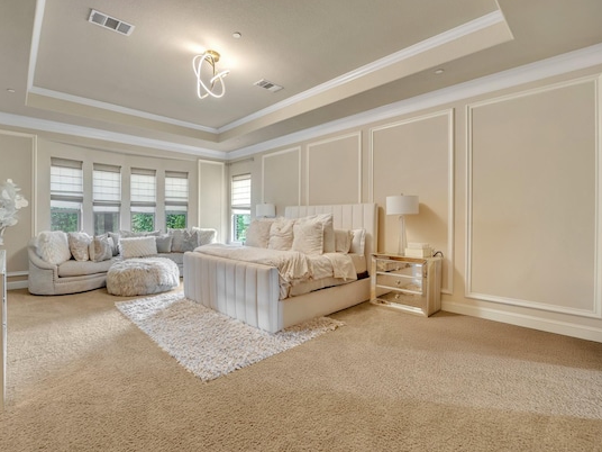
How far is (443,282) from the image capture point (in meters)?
3.72

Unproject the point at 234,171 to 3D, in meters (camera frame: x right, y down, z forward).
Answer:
(-1.54, -1.24, 6.80)

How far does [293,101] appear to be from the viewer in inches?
172

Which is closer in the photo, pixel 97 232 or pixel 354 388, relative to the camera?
pixel 354 388

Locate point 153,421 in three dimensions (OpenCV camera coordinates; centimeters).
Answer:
(-80, 105, 161)

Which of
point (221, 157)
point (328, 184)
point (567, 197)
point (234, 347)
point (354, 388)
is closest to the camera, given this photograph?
point (354, 388)

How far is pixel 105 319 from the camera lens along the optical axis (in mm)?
3128

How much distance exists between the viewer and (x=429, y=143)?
12.4ft

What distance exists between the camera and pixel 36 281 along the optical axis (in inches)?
157

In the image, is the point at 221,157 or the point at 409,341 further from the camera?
the point at 221,157

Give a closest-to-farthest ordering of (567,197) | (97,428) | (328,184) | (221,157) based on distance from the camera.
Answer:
(97,428)
(567,197)
(328,184)
(221,157)

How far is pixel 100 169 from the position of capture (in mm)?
5269

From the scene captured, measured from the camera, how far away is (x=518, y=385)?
2.10m

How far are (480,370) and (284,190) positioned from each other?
4.04 m

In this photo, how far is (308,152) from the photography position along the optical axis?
5.14 metres

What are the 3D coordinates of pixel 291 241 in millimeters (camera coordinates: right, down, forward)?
(-144, 203, 4116)

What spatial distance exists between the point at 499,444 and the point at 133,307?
3558 millimetres

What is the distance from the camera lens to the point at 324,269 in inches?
131

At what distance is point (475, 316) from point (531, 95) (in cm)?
236

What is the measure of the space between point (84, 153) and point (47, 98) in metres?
1.24

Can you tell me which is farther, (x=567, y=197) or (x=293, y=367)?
(x=567, y=197)

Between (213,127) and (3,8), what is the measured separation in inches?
147

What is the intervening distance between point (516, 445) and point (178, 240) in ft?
17.9
